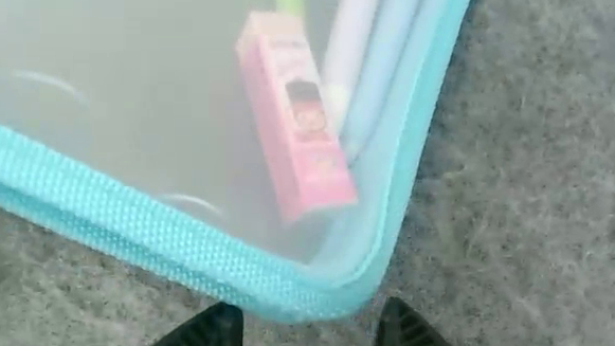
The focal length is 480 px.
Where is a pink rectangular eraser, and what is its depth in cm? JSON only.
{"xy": [310, 174], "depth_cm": 15.6}
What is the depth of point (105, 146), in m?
0.16
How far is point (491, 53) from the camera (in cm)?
19.1
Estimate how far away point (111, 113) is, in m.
0.16
